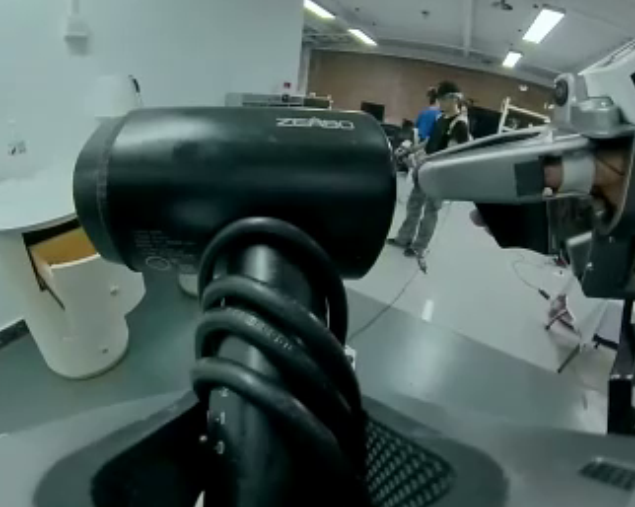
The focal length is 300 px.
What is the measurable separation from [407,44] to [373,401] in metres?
6.735

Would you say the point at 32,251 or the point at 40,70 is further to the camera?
the point at 40,70

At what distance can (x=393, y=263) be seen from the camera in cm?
246.6

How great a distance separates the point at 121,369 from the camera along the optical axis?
3.328 feet

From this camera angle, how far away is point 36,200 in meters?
0.651

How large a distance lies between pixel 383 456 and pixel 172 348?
132.7 cm

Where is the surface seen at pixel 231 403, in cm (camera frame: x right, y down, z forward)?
(-2.7, 4.9, 8.8)

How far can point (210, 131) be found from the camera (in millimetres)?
109

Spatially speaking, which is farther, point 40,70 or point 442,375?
point 442,375

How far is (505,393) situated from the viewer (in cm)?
129.7

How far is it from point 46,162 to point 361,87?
245.62 inches

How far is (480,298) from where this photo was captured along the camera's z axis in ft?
7.316

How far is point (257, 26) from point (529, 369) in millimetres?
2714

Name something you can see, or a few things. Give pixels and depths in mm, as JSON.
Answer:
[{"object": "hair dryer", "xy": [227, 186], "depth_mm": 107}]

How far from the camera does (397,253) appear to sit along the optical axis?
2641mm

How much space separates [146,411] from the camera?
0.079 m

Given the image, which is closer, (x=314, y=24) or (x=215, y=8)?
(x=215, y=8)

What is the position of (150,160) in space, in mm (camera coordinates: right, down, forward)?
(-64, -37, 102)
